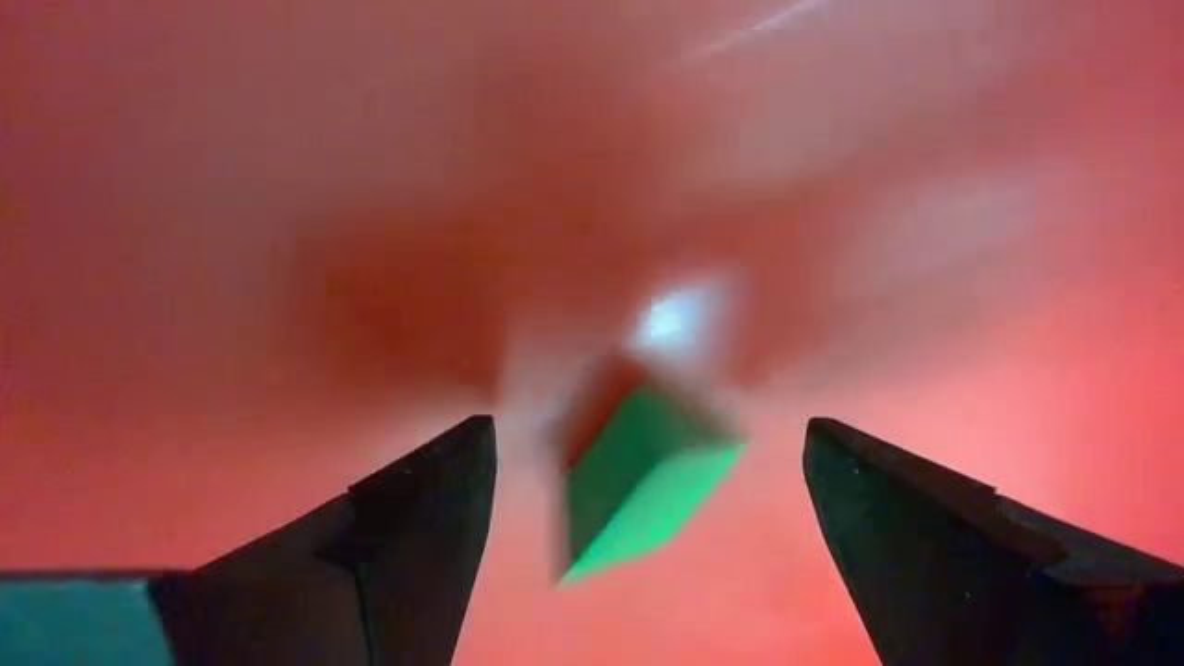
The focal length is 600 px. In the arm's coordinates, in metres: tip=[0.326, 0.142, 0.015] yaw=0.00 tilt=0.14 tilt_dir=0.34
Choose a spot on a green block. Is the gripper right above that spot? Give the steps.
Green block: pixel (631, 463)
Spot straight below the gripper: (640, 415)
Error right in the image ≈ -0.002 m
Error up in the image ≈ -0.008 m
Image right, in the arm's axes = (cos(yaw), sin(yaw)) = (cos(0.00), sin(0.00)) = (1.000, 0.000)
Image up, in the arm's axes = (-sin(yaw), cos(yaw)) = (0.000, 1.000)
Move = error right × image right + error up × image up = -0.002 × (1.000, 0.000) + (-0.008) × (0.000, 1.000) = (-0.002, -0.008) m
Target = tip + move = (0.326, 0.142) + (-0.002, -0.008) = (0.324, 0.134) m
Length of the move = √((-0.002)² + (-0.008)²) = 0.008 m
Lined up (within 0.02 m)? 0.008 < 0.02, so yes
